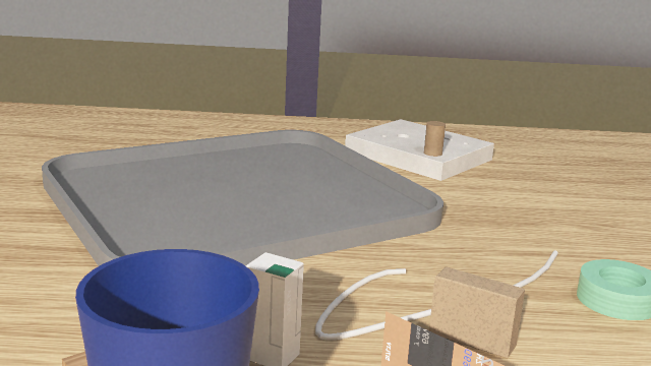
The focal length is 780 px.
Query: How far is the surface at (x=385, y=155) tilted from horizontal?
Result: 90 degrees
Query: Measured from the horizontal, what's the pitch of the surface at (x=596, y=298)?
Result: 90 degrees
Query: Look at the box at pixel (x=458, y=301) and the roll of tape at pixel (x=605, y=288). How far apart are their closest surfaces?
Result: 85 mm
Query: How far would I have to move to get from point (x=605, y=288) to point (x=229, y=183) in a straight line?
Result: 357 mm
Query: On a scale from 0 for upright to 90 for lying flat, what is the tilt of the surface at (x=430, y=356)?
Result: 0 degrees
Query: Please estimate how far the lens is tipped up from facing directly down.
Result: 70 degrees
